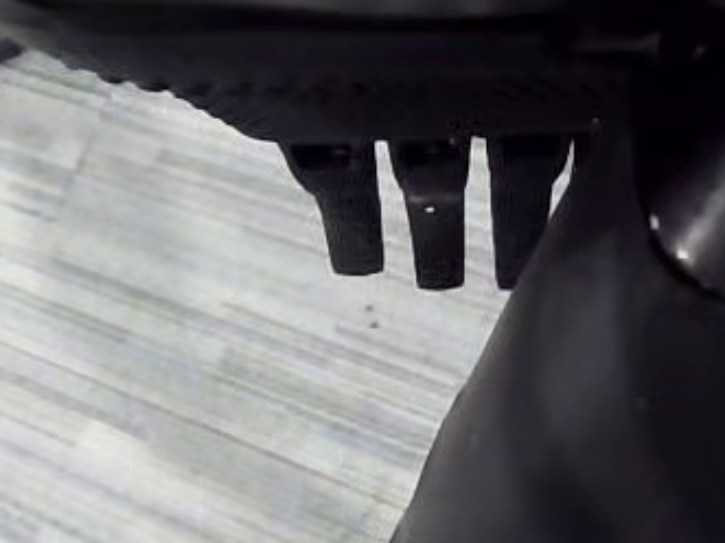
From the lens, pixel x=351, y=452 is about 68.3 cm away.
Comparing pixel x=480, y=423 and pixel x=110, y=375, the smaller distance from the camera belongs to pixel x=480, y=423.
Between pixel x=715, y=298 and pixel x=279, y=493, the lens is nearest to pixel x=715, y=298.
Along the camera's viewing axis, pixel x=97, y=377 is 80.3 cm out.
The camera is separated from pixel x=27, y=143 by 90.3 cm.
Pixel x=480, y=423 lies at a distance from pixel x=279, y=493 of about 65.8 cm.
